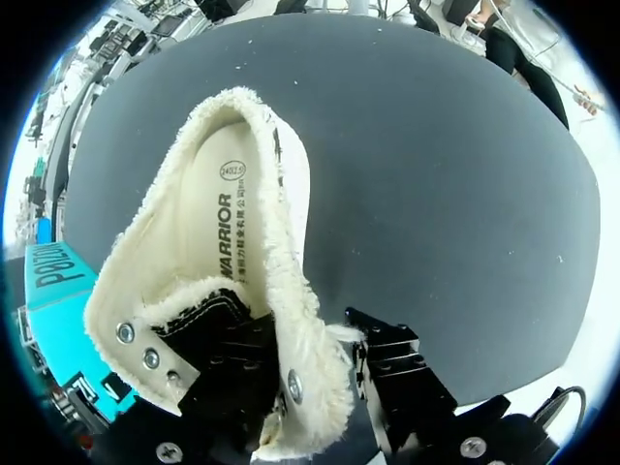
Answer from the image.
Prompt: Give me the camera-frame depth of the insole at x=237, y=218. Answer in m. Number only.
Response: 0.106

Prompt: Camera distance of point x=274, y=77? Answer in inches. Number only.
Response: 4.9

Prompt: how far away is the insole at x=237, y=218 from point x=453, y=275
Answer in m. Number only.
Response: 0.144

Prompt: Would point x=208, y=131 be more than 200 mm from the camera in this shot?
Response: no

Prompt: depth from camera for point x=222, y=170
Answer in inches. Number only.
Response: 4.1

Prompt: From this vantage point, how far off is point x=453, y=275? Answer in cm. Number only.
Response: 11.8

